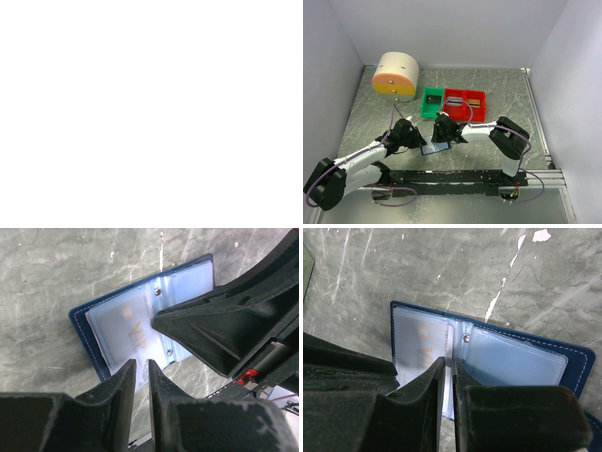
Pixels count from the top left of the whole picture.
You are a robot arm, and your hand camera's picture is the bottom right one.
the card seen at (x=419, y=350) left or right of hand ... left
